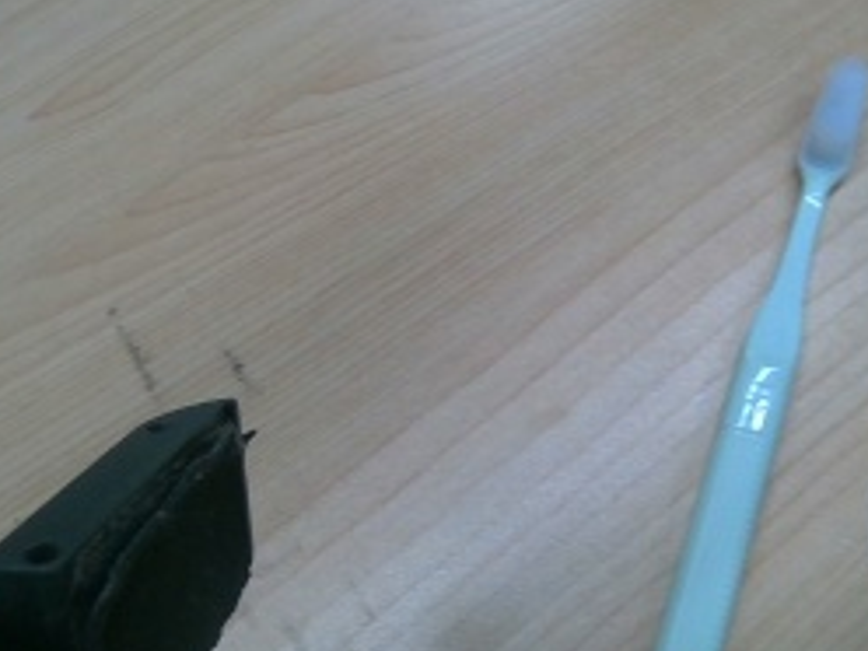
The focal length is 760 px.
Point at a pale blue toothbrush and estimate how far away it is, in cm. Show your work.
Pixel: (754, 446)
Opposite edges: (720, 431), (774, 446)
Span in pixels = √((774 − 720)² + (446 − 431)²) = 56 px
True span ≈ 1.2 cm
Distance = focal length × true span / span in pixels = 760 × 1.2 / 56 = 16.3 cm
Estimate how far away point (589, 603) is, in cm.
16.1
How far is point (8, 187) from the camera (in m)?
0.225
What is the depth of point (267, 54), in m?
0.233
